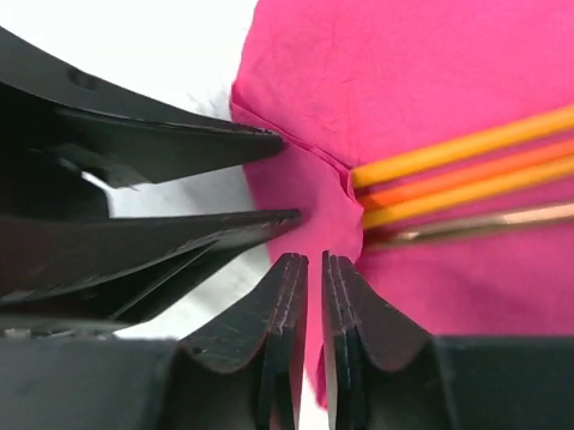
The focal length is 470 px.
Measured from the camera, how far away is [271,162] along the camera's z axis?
0.699 feet

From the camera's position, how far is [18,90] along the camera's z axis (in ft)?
0.44

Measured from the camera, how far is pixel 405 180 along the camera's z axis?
18.2cm

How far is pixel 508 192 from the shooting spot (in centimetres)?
16.2

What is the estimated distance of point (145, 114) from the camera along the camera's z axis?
0.16 metres

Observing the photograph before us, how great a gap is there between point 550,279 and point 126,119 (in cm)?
15.4

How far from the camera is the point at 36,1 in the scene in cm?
29.5

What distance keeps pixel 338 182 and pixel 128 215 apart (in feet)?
0.47

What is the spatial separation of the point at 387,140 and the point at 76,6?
0.21 meters

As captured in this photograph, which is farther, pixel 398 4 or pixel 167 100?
pixel 167 100

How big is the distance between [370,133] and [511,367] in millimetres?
163

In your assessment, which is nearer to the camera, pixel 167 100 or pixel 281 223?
pixel 281 223

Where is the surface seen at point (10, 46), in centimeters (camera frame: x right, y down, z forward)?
(-7.9, -4.9, 13.8)

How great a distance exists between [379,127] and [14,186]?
12.9 centimetres

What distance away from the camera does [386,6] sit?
175mm

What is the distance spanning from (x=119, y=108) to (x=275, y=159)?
7.5 cm

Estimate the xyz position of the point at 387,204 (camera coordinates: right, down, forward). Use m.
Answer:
(0.040, -0.004, 0.186)

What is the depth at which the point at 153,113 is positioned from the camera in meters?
0.17

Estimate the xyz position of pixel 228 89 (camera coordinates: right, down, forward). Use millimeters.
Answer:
(-28, -60, 225)

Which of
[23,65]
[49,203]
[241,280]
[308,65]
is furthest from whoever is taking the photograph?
[241,280]

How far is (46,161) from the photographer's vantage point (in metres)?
0.17

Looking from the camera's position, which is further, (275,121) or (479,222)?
(275,121)

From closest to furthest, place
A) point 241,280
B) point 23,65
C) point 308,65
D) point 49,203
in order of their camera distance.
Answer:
1. point 23,65
2. point 49,203
3. point 308,65
4. point 241,280
